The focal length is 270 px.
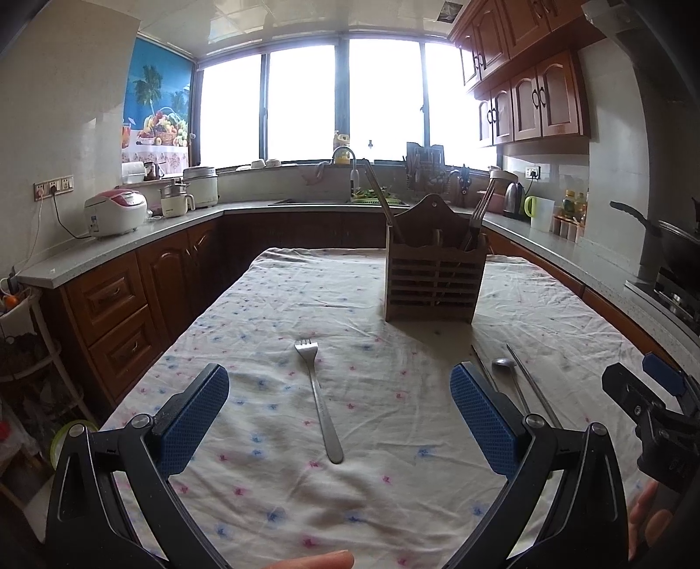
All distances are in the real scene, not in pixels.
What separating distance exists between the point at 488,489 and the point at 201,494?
0.730ft

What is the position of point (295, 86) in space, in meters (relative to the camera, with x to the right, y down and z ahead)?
(-0.343, -1.675, 1.775)

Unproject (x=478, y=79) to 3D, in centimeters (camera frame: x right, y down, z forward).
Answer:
(92.4, -135.8, 118.1)

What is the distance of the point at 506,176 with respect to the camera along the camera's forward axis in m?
1.41

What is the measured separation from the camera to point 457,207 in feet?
5.27

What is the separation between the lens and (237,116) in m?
1.90

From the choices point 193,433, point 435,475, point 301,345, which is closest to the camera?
point 193,433

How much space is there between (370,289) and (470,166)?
1943mm

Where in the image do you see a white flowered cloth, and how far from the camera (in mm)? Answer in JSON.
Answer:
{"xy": [271, 315], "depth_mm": 407}

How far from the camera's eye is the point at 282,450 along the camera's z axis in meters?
0.19

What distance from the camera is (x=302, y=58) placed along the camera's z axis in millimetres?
1663

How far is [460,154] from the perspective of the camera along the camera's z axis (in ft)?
5.98

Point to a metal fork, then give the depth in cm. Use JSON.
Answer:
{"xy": [318, 398], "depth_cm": 25.4}

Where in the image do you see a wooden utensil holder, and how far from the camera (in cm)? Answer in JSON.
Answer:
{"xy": [433, 280], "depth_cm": 36.7}

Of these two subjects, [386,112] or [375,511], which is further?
[386,112]

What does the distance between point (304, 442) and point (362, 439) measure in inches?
1.95

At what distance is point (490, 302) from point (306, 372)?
0.36 m

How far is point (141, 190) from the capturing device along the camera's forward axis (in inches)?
51.80

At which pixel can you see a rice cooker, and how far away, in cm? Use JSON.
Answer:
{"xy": [116, 212], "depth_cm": 85.8}

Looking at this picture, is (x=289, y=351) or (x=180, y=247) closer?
(x=289, y=351)

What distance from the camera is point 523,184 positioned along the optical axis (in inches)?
58.84
